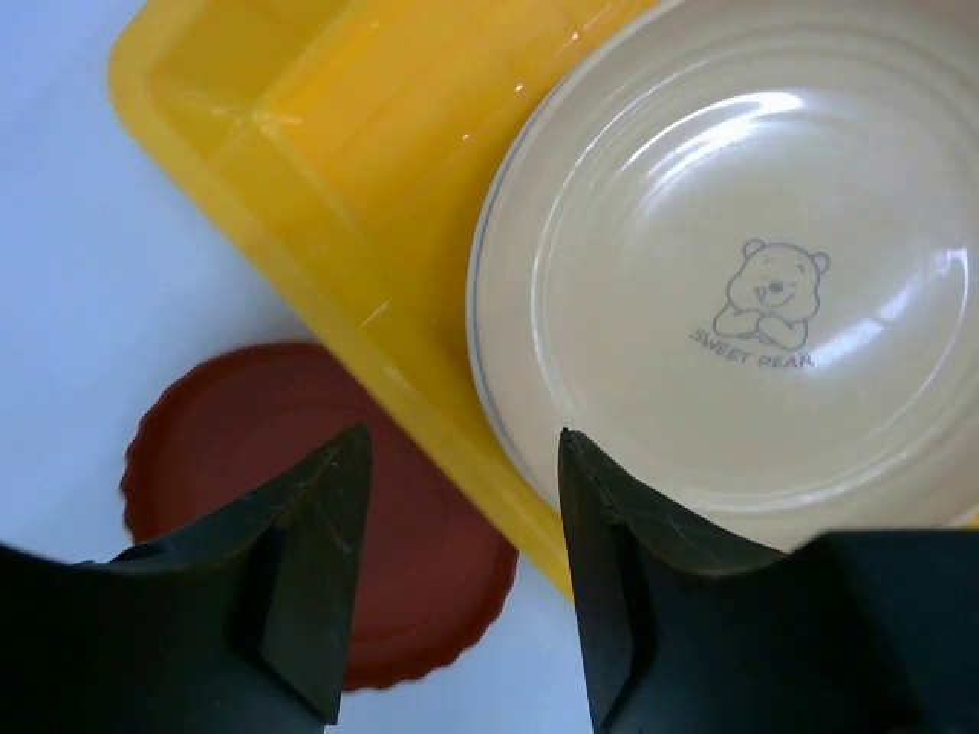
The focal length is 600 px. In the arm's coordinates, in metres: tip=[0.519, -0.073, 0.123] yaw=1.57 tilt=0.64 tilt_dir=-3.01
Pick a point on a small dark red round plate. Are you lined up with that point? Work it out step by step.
Small dark red round plate: at (247, 413)
Spot straight below the gripper: (489, 389)
Error right in the image ≈ -0.111 m
Error up in the image ≈ -0.026 m
Image right, in the arm's axes = (cos(yaw), sin(yaw)) = (cos(1.57), sin(1.57)) = (0.001, 1.000)
Image up, in the arm's axes = (-sin(yaw), cos(yaw)) = (-1.000, 0.001)
Move = error right × image right + error up × image up = -0.111 × (0.001, 1.000) + (-0.026) × (-1.000, 0.001) = (0.026, -0.111) m
New position = tip + move = (0.519, -0.073) + (0.026, -0.111) = (0.545, -0.184) m
Distance to move = √(0.026² + (-0.111)²) = 0.114 m
Lined up (within 0.02 m)? 0.114 ≥ 0.02, so no
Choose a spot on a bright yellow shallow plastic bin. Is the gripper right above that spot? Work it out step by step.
Bright yellow shallow plastic bin: at (338, 130)
Spot straight below the gripper: (489, 389)
Error right in the image ≈ -0.059 m
Error up in the image ≈ 0.087 m
Image right, in the arm's axes = (cos(yaw), sin(yaw)) = (cos(1.57), sin(1.57)) = (0.001, 1.000)
Image up, in the arm's axes = (-sin(yaw), cos(yaw)) = (-1.000, 0.001)
Move = error right × image right + error up × image up = -0.059 × (0.001, 1.000) + 0.087 × (-1.000, 0.001) = (-0.087, -0.059) m
New position = tip + move = (0.519, -0.073) + (-0.087, -0.059) = (0.432, -0.132) m
Distance to move = √((-0.087)² + (-0.059)²) = 0.105 m
Lined up (within 0.02 m)? 0.105 ≥ 0.02, so no
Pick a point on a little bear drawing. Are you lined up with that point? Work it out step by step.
Little bear drawing: at (773, 294)
Spot straight below the gripper: (489, 389)
Error right in the image ≈ 0.099 m
Error up in the image ≈ 0.027 m
Image right, in the arm's axes = (cos(yaw), sin(yaw)) = (cos(1.57), sin(1.57)) = (0.001, 1.000)
Image up, in the arm's axes = (-sin(yaw), cos(yaw)) = (-1.000, 0.001)
Move = error right × image right + error up × image up = 0.099 × (0.001, 1.000) + 0.027 × (-1.000, 0.001) = (-0.027, 0.099) m
New position = tip + move = (0.519, -0.073) + (-0.027, 0.099) = (0.492, 0.026) m
Distance to move = √((-0.027)² + 0.099²) = 0.103 m
Lined up (within 0.02 m)? 0.103 ≥ 0.02, so no
